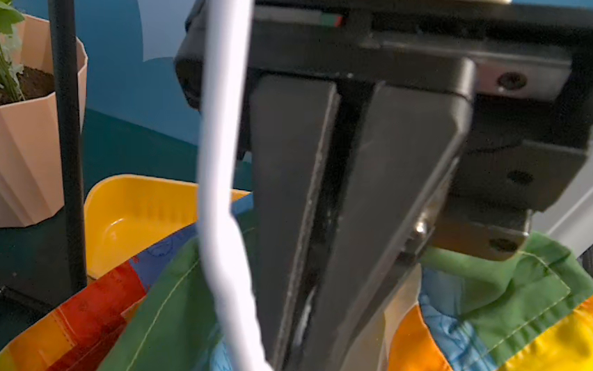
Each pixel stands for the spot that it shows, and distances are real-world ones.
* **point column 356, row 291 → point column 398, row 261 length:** 0.023 m
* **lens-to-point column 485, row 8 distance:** 0.118 m
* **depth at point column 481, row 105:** 0.126 m
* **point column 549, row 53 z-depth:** 0.117 m
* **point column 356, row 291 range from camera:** 0.104 m
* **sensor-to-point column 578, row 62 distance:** 0.118 m
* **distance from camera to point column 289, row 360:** 0.106 m
